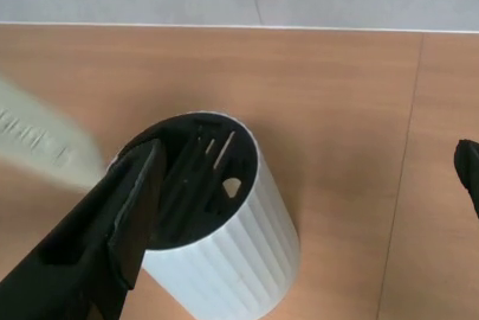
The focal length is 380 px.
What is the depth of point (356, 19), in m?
0.702
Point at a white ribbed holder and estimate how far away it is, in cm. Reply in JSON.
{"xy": [227, 274], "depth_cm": 34.6}
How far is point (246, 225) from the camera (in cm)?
33.6
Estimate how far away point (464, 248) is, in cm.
45.1
